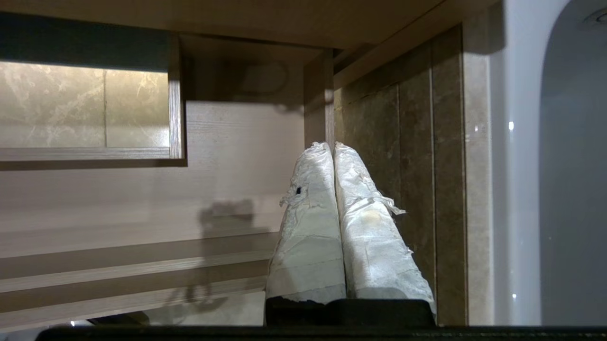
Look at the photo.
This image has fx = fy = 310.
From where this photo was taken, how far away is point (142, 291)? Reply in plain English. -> Point (142, 291) has a depth from the camera of 416 mm.
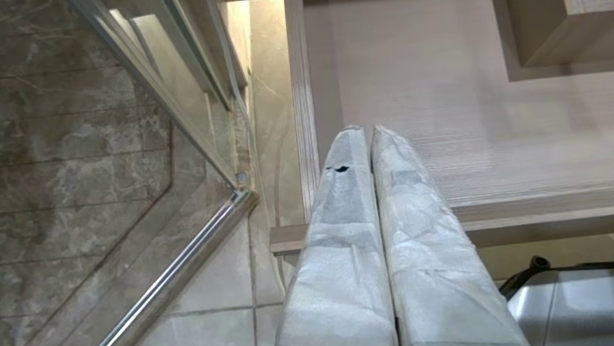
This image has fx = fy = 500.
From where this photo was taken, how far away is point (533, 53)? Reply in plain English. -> Point (533, 53) has a depth from the camera of 514 mm.
